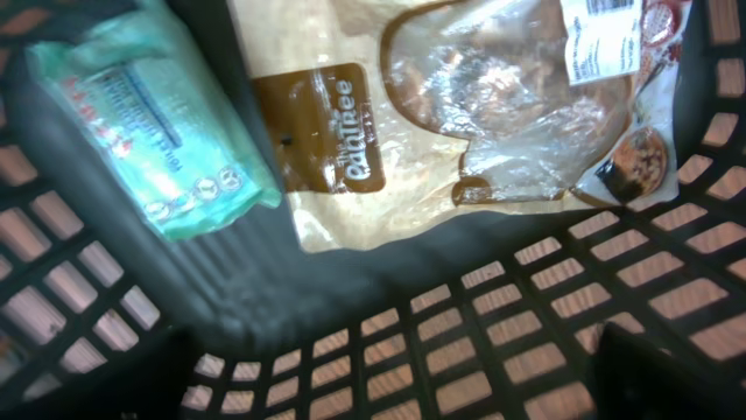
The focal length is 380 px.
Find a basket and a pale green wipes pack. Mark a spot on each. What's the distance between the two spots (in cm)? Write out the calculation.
Basket: pixel (379, 334), depth ~ 23.8 cm
Pale green wipes pack: pixel (131, 81), depth ~ 18.5 cm
Offset across the image ~ 18.8 cm
Depth offset = 23.8 - 18.5 = 5.3 cm
Total distance = sqrt(offset across the image**2 + depth offset**2) = sqrt(18.8**2 + 5.3**2) = 19.5 cm
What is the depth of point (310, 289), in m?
0.26
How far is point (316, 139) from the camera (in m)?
0.21
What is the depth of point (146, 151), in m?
0.20
